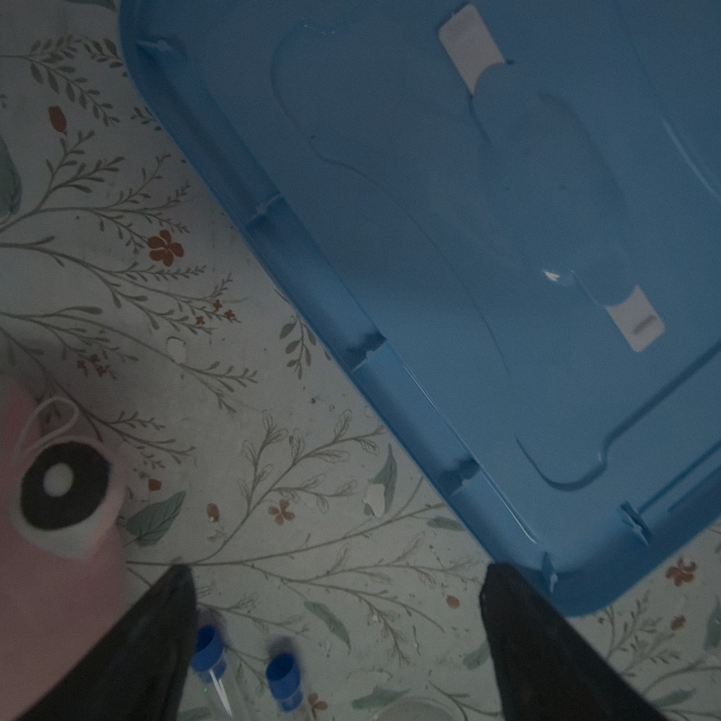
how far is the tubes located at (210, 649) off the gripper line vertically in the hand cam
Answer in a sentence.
Measured in the wrist cam image, the tubes located at (210, 649)'s vertical distance from the end effector's aim line is 0.115 metres down.
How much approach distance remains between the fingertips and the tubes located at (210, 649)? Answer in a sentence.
The fingertips would draw level with the tubes located at (210, 649) after a forward move of 0.053 metres.
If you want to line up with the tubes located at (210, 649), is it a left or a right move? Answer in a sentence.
Relative to the end effector, the tubes located at (210, 649) falls on the left.
